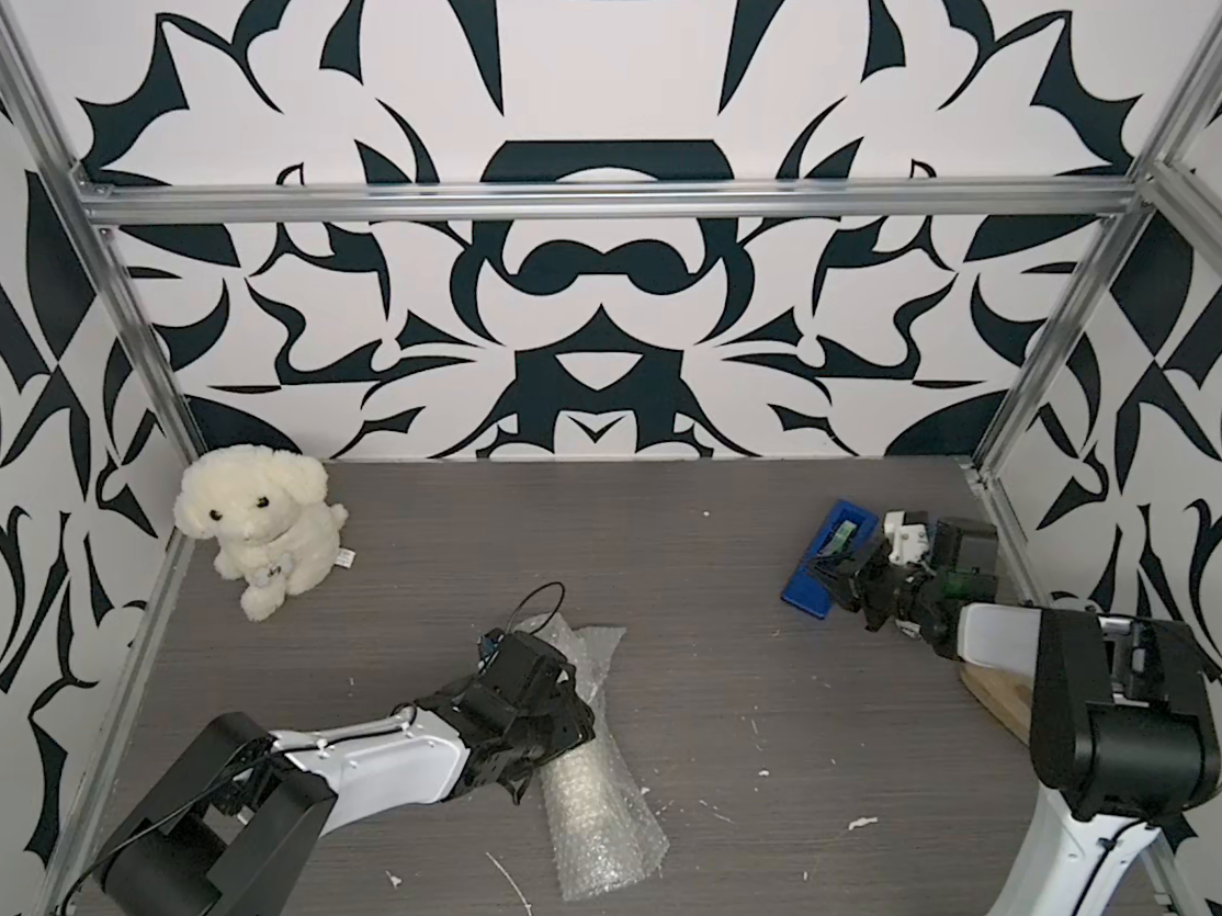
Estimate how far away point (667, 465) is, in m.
1.236
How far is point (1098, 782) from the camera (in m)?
0.540
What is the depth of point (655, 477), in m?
1.251
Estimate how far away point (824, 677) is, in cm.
101.0
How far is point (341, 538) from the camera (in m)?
1.112
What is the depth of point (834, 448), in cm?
126.4
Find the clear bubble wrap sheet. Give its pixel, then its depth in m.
(607, 837), 0.829 m
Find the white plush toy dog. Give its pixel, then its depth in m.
(268, 517), 0.946 m
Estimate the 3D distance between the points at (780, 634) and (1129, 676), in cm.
46.7
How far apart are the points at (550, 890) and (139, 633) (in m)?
0.653
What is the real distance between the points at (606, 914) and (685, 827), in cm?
12.3
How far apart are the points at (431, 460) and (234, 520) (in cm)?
38.4
